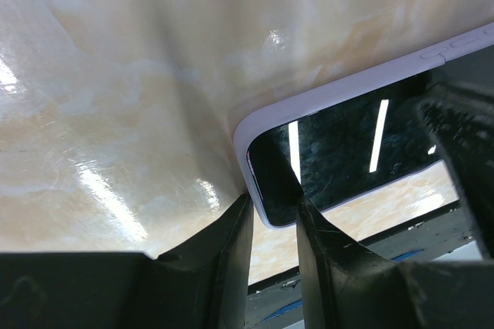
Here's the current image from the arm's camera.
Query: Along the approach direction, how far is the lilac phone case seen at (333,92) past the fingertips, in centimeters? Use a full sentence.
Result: In the gripper's forward direction, the gap from the tips to the lilac phone case seen at (333,92) measures 1.4 cm.
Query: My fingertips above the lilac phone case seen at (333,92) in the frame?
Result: No.
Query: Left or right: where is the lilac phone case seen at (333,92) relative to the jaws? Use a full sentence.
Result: For alignment with the lilac phone case seen at (333,92), the direction of travel is right.
